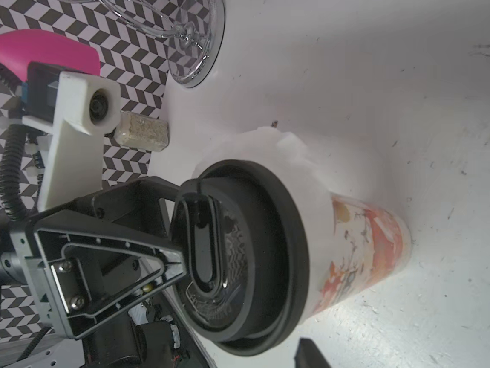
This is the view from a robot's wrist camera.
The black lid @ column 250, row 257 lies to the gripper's right.
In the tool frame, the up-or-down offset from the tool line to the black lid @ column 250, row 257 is 1.7 cm up.
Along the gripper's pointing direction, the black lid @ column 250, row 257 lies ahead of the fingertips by 2.5 cm.
